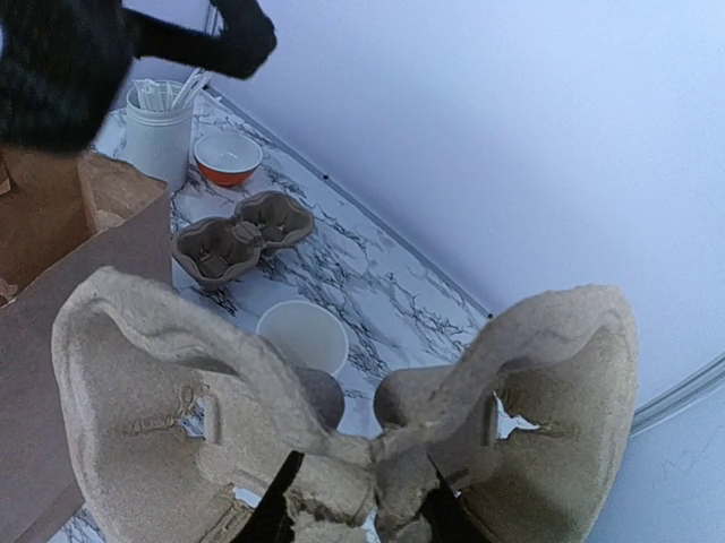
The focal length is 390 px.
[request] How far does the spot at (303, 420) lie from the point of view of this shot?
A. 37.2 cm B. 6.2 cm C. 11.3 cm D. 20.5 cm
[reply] B
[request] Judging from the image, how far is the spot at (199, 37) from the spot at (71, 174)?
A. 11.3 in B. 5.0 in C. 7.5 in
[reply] C
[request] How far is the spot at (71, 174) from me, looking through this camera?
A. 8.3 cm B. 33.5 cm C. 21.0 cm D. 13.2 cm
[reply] C
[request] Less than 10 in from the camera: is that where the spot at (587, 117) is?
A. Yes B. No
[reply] B
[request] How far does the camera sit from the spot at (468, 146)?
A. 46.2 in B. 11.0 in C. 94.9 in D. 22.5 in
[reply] D
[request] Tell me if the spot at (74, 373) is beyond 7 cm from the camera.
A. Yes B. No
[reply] A
